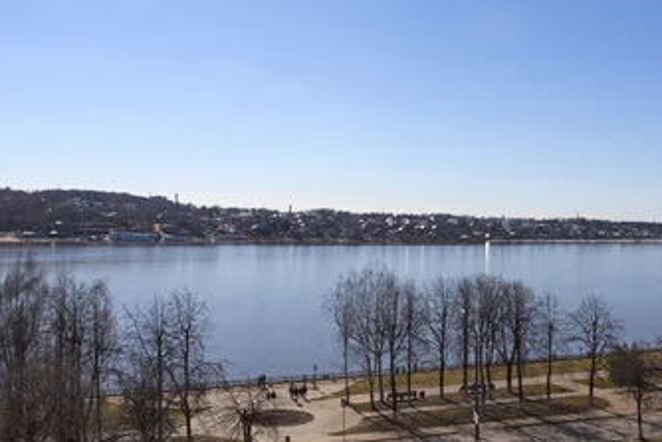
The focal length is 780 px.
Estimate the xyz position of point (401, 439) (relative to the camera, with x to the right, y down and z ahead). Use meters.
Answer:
(3.49, 10.69, 38.04)

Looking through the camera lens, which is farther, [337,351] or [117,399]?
[337,351]

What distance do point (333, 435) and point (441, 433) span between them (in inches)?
211

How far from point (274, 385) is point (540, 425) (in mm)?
19364

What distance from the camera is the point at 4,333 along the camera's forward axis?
36.9 metres

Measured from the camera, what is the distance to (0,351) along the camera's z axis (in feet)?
109

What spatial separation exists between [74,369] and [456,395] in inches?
1244

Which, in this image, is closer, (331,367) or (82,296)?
(82,296)

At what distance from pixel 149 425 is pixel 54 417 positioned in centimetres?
1055

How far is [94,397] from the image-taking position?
28973 mm

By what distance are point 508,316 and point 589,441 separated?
1670cm

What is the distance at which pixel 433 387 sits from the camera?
5354cm

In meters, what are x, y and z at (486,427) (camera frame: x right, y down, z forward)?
(8.14, 10.78, 39.99)

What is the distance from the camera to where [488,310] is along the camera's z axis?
52.4 m

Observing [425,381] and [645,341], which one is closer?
[425,381]

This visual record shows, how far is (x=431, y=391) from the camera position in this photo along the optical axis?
51731 millimetres

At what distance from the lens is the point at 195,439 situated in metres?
38.1

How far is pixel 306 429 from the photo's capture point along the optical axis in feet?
134

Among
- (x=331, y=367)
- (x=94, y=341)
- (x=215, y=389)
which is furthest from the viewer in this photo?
(x=331, y=367)

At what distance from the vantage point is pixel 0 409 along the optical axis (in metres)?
18.9

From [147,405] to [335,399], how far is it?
69.5 feet

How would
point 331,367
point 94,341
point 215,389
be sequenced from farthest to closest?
point 331,367
point 215,389
point 94,341

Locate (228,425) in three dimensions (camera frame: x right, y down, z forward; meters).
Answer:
(-5.00, 10.27, 40.11)
